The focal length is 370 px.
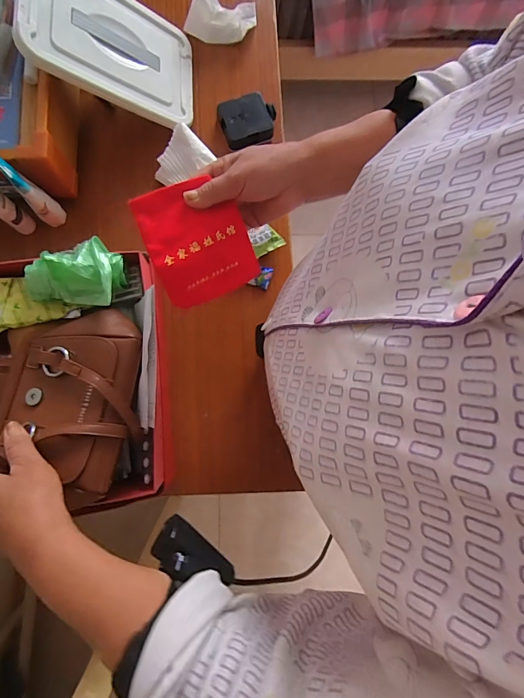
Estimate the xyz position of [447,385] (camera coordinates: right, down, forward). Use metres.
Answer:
(0.082, 0.015, 0.180)

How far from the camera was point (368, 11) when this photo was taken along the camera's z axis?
3.216ft

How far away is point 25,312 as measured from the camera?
423 millimetres

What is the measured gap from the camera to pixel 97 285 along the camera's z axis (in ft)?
1.303

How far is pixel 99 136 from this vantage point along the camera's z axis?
494 mm

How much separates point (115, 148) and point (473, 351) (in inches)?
21.60

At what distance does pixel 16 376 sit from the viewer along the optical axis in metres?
0.387

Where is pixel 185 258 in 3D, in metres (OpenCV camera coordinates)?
(-0.077, -0.091, 0.354)

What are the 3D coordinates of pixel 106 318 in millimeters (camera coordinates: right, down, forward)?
(-180, -38, 411)

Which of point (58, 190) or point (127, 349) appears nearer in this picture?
point (127, 349)

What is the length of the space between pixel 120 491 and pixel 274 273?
344 mm

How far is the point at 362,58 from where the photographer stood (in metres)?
1.086

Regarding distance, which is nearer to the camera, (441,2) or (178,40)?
(178,40)

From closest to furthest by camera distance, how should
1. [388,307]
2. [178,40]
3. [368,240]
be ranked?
[388,307], [368,240], [178,40]

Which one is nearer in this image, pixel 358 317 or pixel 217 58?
pixel 358 317

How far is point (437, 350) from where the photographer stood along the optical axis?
0.622ft

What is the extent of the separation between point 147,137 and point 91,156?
0.290 ft

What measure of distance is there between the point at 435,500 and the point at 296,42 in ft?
4.322

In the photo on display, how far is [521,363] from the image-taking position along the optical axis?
0.157 meters

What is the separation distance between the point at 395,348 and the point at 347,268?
3.23 inches

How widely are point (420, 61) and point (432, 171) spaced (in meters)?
1.341

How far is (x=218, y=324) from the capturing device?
0.535 meters

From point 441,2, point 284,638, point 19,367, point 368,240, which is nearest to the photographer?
point 368,240
